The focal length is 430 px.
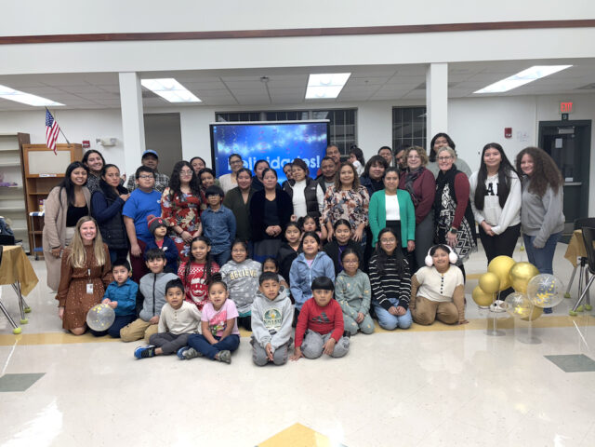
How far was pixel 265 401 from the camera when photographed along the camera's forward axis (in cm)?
243

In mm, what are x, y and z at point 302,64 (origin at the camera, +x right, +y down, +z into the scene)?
(58, -1798, 4910)

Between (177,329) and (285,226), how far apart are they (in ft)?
4.35

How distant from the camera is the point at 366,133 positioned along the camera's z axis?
849 cm

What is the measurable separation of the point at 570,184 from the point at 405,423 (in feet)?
27.1

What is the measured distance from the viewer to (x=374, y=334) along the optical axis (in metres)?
3.44

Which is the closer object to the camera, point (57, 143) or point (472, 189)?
point (472, 189)

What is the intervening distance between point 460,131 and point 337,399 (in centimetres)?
733

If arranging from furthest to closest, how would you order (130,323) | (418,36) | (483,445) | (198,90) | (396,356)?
(198,90) > (418,36) > (130,323) > (396,356) > (483,445)

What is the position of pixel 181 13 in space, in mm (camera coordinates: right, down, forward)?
(-1292, -2340, 4832)

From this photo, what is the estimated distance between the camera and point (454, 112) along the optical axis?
848 centimetres

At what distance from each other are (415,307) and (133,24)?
4.22 m

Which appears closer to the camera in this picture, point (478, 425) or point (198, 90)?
point (478, 425)

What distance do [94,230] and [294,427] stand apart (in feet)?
8.17

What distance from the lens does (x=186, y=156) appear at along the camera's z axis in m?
8.69

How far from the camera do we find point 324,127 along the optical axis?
6.33 meters

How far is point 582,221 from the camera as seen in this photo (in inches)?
167

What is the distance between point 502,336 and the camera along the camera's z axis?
3307 mm

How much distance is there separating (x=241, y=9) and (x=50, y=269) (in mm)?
3361

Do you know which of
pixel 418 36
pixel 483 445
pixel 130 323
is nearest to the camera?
pixel 483 445

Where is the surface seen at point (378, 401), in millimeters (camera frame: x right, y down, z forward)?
(449, 982, 2389)

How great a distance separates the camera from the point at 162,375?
280 centimetres

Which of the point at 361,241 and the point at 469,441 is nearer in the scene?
the point at 469,441
